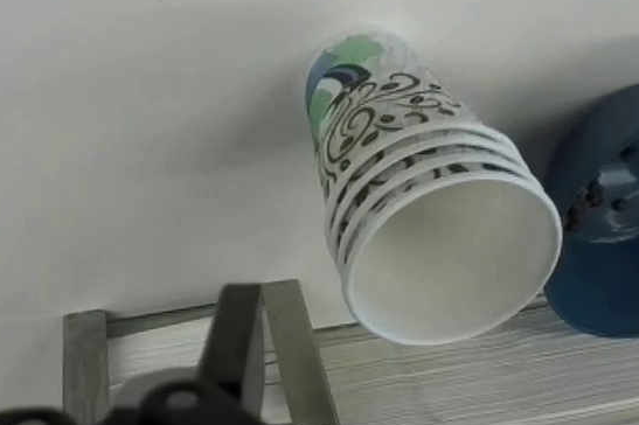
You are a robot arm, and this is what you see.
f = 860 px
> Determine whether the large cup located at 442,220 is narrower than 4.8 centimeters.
No.
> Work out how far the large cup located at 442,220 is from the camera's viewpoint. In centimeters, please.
37.9 centimeters.
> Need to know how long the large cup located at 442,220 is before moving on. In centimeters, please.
15.1 centimeters.
